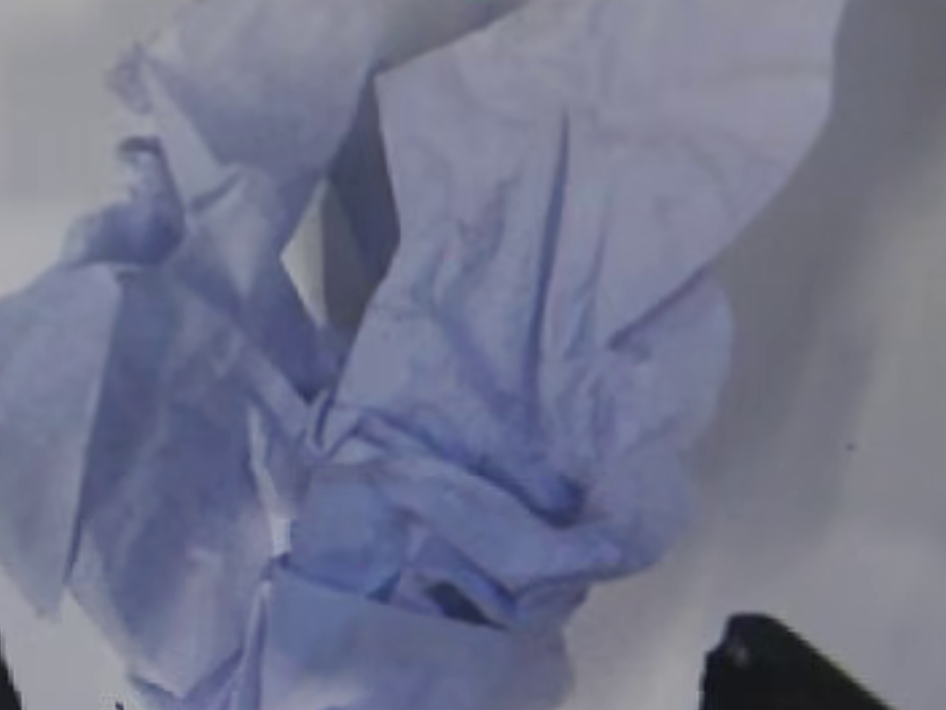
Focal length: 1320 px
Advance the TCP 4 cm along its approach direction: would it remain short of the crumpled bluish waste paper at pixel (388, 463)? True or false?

false

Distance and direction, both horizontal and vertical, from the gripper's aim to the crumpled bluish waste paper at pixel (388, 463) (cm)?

right 0.4 and up 1.0

